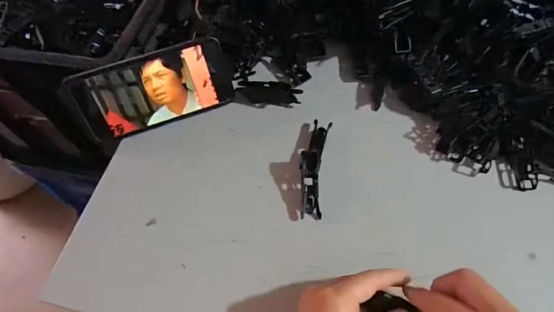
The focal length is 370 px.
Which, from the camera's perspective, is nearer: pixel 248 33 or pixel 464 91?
pixel 464 91

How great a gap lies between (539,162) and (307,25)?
0.990 feet

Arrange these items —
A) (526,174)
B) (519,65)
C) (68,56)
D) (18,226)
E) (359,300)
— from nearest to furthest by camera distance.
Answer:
(359,300) → (526,174) → (519,65) → (68,56) → (18,226)

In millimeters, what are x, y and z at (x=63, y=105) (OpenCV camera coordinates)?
(-337, -80, 581)

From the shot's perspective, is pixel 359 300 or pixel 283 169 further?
pixel 283 169

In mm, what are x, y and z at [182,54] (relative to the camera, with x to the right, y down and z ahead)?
(-101, -109, 397)

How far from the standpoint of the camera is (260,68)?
1.542 ft

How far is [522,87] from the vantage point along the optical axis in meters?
0.401

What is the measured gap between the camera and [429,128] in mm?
409

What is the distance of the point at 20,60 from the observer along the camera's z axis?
51.8 centimetres

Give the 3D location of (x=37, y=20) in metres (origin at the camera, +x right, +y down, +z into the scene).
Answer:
(-0.340, -0.192, 0.523)

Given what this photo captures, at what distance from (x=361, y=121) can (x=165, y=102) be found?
8.75 inches

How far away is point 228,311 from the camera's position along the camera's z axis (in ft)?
1.047

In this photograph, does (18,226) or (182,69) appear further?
(18,226)

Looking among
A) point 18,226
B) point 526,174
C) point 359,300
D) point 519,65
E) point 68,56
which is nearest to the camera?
point 359,300

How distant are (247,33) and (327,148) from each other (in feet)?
0.623

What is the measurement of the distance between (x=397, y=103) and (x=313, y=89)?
101 mm

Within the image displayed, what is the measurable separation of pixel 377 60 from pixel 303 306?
308 millimetres

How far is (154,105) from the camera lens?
0.417 m

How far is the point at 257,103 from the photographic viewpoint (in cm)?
44.1

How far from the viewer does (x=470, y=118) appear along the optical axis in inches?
15.43

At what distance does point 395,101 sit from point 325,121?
91 millimetres

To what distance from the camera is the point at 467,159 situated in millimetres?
386
